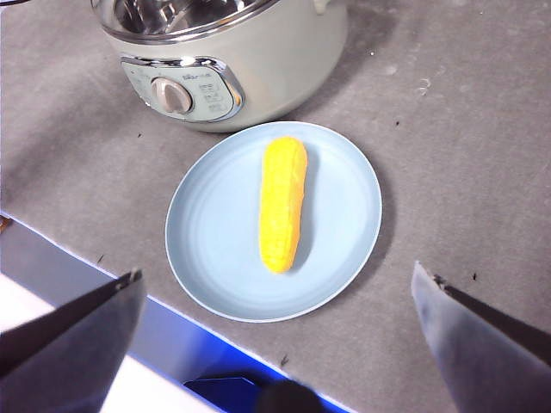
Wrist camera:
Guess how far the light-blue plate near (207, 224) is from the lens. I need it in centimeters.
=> 39 cm
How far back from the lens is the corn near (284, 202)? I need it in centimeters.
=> 34 cm
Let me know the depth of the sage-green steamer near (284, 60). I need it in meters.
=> 0.35 m
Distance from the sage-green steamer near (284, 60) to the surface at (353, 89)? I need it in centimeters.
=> 11 cm
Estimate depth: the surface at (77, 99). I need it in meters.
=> 0.54 m
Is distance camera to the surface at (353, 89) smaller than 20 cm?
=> No
